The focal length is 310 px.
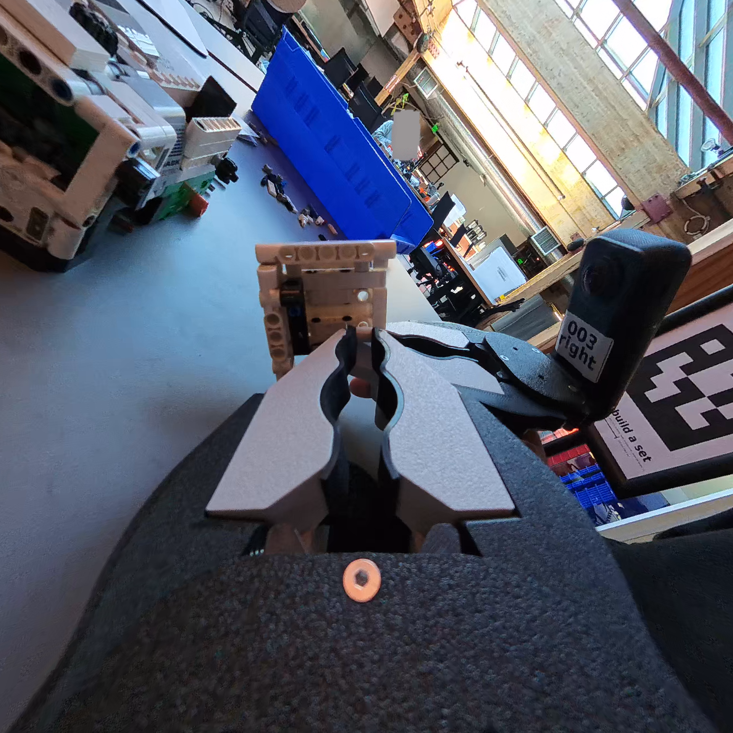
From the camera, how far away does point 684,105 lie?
406.8 cm

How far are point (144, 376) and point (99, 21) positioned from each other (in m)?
0.13

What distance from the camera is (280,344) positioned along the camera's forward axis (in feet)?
0.45

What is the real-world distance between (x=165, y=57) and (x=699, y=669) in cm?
60.1

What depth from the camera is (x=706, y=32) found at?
391.8 cm

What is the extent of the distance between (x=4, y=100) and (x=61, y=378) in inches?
3.67

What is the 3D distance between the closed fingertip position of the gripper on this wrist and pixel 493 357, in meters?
0.09

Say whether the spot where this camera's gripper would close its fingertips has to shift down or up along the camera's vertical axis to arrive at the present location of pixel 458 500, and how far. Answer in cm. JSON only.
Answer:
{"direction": "down", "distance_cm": 4.3}

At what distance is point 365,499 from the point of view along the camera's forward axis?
17.3 centimetres

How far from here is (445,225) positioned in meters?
4.14

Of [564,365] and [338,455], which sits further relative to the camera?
[564,365]

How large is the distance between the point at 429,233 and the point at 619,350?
131.75 inches

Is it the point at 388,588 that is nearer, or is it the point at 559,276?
the point at 388,588

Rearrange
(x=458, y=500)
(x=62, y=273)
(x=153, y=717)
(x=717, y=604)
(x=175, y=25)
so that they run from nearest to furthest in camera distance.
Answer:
(x=153, y=717) < (x=458, y=500) < (x=62, y=273) < (x=717, y=604) < (x=175, y=25)

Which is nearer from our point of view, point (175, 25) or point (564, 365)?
point (564, 365)

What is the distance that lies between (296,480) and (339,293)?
9.2 cm

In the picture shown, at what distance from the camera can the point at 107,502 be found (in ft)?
0.32

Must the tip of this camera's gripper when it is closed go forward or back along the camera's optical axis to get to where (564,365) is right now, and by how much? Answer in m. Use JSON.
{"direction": "forward", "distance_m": 0.050}

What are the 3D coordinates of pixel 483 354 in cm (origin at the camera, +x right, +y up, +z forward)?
(7.5, 0.7, 19.7)

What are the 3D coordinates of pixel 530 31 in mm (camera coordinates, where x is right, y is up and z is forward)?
(2135, 4358, 3996)

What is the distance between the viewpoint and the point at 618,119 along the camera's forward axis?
156.18 inches

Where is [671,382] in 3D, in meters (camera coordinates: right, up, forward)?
(0.477, -0.025, 0.481)

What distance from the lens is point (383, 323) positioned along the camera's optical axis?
0.510 feet

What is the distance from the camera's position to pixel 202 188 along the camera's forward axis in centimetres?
20.3

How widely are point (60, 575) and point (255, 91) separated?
70.5 centimetres

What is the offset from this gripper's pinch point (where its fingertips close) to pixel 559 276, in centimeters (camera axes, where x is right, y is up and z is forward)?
(288.7, 132.8, 443.9)

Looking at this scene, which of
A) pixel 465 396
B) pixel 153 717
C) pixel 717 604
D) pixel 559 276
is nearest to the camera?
pixel 153 717
